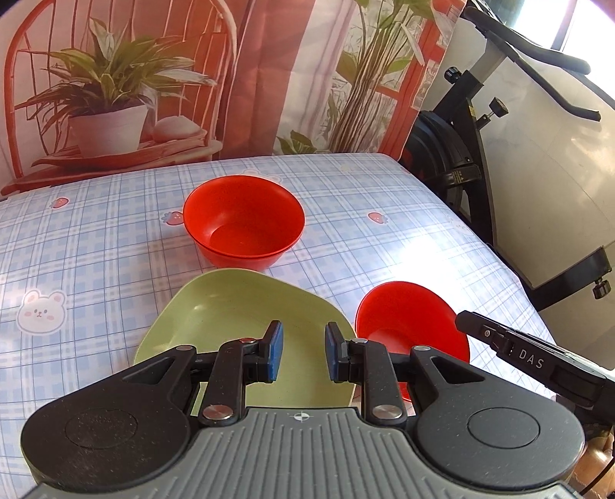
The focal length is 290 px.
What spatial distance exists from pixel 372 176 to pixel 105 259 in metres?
0.420

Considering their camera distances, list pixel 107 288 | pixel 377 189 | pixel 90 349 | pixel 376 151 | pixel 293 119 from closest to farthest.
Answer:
pixel 90 349, pixel 107 288, pixel 377 189, pixel 293 119, pixel 376 151

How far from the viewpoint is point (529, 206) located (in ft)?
2.355

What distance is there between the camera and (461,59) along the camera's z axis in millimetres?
656

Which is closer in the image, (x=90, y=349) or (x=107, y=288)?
(x=90, y=349)

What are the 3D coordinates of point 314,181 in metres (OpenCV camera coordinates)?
(0.020, -0.113, 0.414)

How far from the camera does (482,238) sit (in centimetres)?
65.3

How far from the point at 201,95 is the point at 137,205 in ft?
0.779

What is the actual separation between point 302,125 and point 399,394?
576 millimetres

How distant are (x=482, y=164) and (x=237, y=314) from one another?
0.714 m

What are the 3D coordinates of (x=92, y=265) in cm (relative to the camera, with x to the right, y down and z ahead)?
(-21.2, 0.8, 23.2)

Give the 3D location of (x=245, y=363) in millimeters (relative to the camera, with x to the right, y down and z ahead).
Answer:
(-19, 36, 91)

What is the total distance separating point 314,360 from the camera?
8.78 inches

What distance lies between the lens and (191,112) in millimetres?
422

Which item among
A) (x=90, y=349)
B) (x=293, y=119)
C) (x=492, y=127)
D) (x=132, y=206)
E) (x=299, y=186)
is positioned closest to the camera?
(x=90, y=349)

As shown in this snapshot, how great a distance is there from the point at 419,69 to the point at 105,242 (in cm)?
70.2

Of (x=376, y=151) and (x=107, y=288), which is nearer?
(x=107, y=288)

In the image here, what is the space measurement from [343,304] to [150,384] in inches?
8.91

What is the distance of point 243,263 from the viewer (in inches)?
9.34

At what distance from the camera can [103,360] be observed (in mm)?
180

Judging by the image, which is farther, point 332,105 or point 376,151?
point 376,151

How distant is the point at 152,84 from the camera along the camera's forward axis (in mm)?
341

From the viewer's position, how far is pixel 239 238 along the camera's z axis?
0.297m
